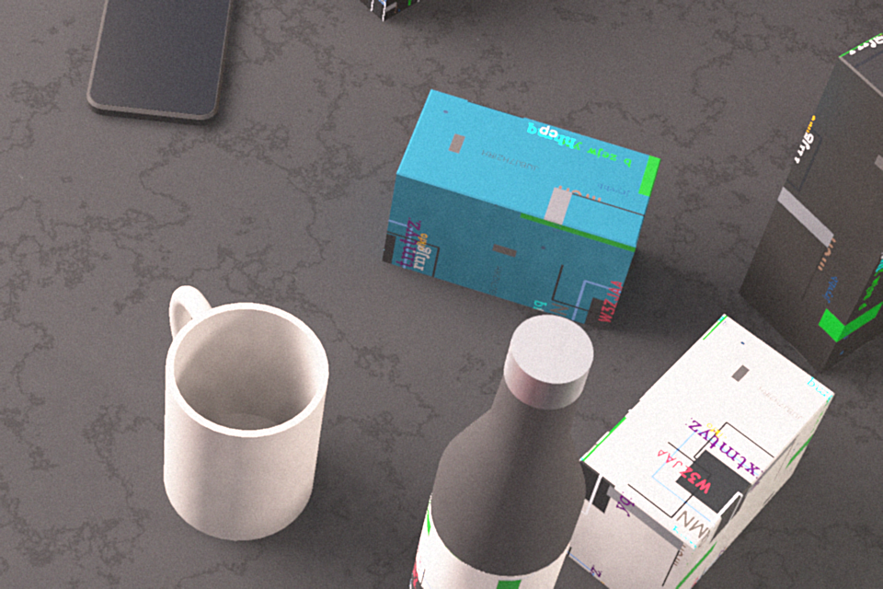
Quick one: is the mug under 0.04 m wide?
no
I'm curious how long the mug is. Reply in plain English.
About 0.113 m, I think.
What's the distance from my viewpoint to the box at pixel [519, 209]? Reply in plain English.
0.919 m, roughly.
width check, the box at pixel [519, 209] vs 0.06 m: is it wider
yes
Who's closer to the camera, the bottle or the mug? Reply in plain English.
the bottle
